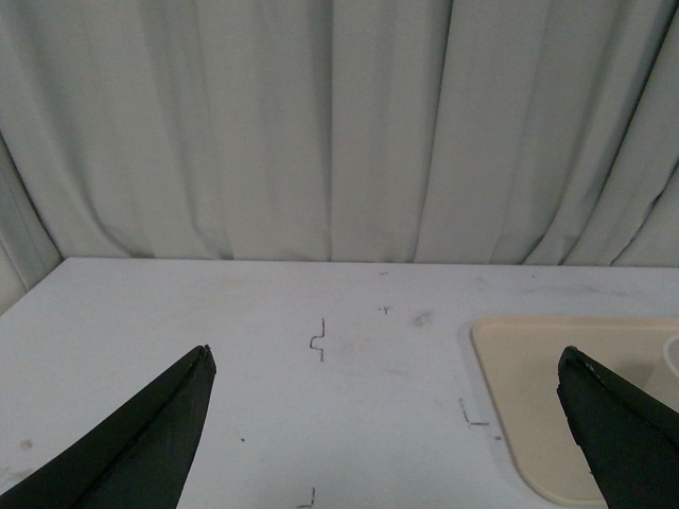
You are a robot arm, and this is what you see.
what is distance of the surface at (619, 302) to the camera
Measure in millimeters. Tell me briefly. Looking through the camera, the surface at (619, 302) is about 541 mm away.
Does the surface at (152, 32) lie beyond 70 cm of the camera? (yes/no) no
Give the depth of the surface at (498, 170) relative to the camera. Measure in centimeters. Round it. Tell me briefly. Seen from the camera, the surface at (498, 170) lies at a depth of 52 cm.
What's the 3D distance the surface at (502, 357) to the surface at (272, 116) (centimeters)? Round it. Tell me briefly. The distance from the surface at (502, 357) to the surface at (272, 116) is 37 cm.
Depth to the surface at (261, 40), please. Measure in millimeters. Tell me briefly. Seen from the camera, the surface at (261, 40) lies at a depth of 435 mm.
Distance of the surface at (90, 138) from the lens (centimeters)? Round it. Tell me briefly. The surface at (90, 138) is at a depth of 51 cm.
